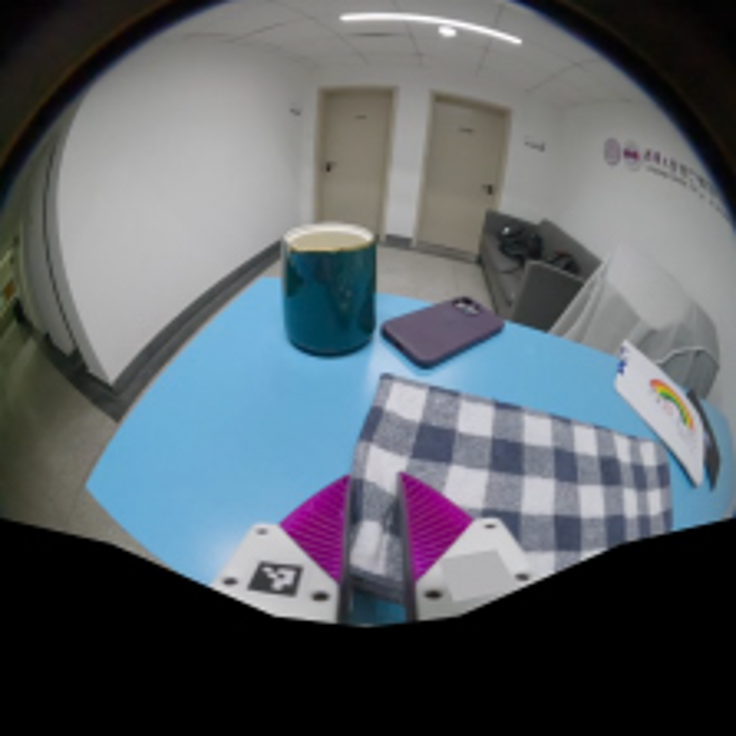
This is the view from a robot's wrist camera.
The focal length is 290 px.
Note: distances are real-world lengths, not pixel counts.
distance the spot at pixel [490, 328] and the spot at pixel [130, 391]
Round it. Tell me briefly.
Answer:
1.8 m
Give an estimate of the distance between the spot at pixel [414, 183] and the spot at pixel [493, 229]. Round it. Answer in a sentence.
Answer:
My estimate is 1.0 m.
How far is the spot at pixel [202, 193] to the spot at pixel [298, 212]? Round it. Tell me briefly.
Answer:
roughly 1.8 m
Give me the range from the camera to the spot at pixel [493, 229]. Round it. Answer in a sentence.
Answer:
The camera is 2.8 m from the spot at pixel [493, 229].
